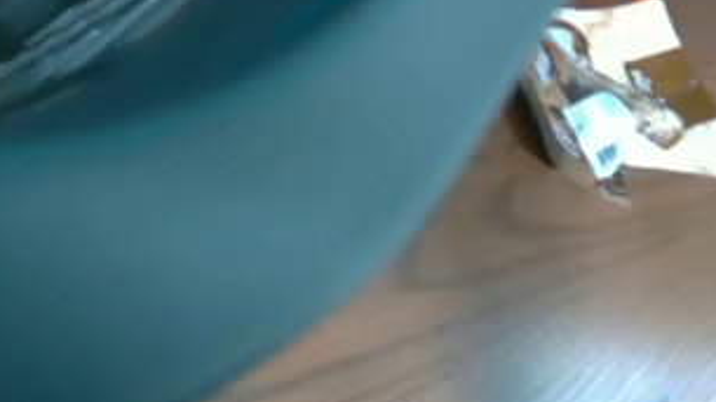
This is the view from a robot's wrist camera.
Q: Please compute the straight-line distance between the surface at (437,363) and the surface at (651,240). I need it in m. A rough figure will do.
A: Around 0.25 m.
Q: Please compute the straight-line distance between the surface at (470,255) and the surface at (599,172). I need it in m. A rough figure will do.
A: Around 0.10 m.
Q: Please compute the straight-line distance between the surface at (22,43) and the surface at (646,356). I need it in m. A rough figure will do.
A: Around 0.49 m.
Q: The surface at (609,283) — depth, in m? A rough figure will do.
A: Around 0.56 m.
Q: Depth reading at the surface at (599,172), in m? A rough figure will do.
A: Around 0.49 m.
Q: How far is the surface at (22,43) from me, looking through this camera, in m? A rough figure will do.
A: Around 0.29 m.
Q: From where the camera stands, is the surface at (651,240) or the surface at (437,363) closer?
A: The surface at (437,363).
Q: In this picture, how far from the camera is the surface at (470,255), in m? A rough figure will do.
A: Around 0.47 m.
